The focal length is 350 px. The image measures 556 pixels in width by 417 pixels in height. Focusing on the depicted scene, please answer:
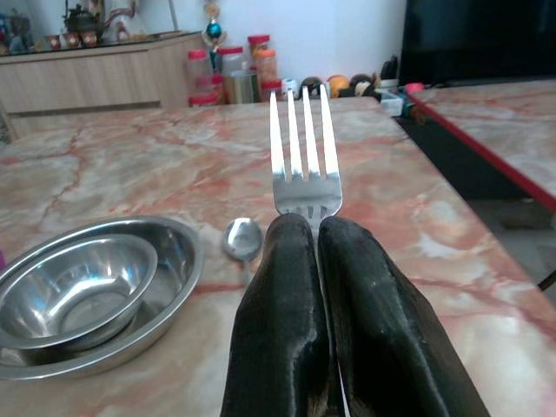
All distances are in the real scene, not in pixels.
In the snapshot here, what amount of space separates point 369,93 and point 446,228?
859 millimetres

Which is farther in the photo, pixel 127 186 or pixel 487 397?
pixel 127 186

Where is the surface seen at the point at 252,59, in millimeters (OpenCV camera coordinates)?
(-100, -530, 1285)

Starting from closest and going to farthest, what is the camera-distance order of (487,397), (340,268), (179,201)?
1. (340,268)
2. (487,397)
3. (179,201)

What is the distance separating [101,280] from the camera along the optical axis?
10.31 inches

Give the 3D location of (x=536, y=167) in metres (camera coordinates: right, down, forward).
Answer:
(0.307, -0.044, 0.420)

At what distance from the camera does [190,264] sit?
0.241 m

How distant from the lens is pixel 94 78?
91.9 centimetres

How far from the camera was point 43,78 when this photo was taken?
0.925 metres

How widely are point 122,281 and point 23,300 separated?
0.201ft

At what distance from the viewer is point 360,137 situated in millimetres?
568

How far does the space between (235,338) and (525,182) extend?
1.511 feet

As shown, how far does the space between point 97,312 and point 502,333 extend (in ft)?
0.880

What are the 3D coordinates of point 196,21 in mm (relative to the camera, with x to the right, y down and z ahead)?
(-297, -655, 1253)

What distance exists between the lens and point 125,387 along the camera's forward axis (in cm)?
20.1

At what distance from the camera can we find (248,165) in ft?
1.631

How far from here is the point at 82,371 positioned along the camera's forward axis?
0.182 meters

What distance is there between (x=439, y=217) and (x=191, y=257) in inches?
9.42

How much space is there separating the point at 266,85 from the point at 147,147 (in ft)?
2.303

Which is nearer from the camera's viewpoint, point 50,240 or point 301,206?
point 301,206

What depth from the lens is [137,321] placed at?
8.94 inches

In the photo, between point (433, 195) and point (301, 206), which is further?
point (433, 195)

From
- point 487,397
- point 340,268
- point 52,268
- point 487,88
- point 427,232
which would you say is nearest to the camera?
point 340,268
